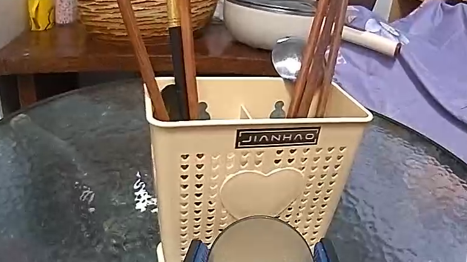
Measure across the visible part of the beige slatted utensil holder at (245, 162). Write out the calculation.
Physical span ≈ 13.0 cm
Opposite edges: (155, 179), (353, 157)
Apparent span = √((353 − 155)² + (179 − 157)²) = 199 px
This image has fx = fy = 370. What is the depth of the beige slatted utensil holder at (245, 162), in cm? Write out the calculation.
Depth = focal length × physical span / apparent span = 370 × 13.0 / 199 = 24.2 cm
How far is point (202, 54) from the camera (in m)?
0.825
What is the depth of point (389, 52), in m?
0.820
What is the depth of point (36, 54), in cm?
73.5
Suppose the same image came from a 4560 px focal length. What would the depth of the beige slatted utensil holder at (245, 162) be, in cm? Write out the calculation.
Depth = focal length × physical span / apparent span = 4560 × 13.0 / 199 = 297.9 cm
